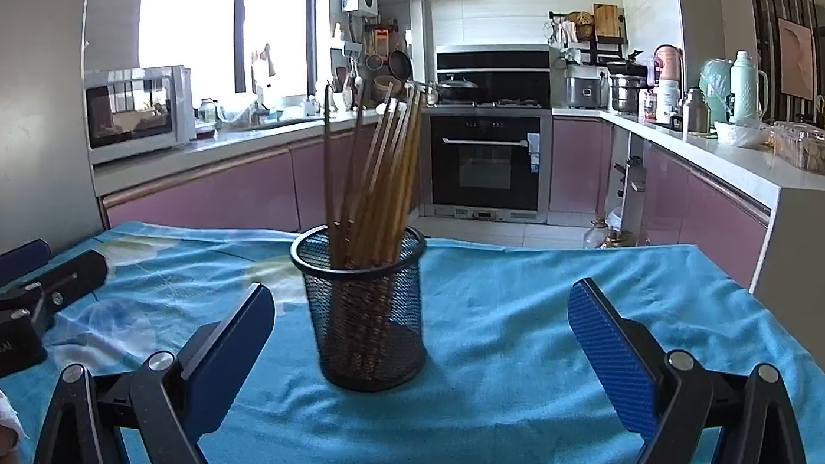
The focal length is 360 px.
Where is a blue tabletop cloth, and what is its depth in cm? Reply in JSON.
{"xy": [506, 441], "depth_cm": 16.7}
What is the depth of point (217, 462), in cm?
14.3
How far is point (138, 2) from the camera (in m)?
0.981
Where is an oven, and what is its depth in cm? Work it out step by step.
Pixel: (487, 167)
Opposite edges: (483, 219), (488, 107)
Span in pixels = sqrt((488 - 483)^2 + (219 - 107)^2) = 112 px
True span: about 77.7 cm
Distance from the camera = focal length * true span / span in pixels = 360 * 77.7 / 112 = 249.8 cm
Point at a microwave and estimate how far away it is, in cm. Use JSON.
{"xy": [139, 111], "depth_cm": 78.6}
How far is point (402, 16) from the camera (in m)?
2.874
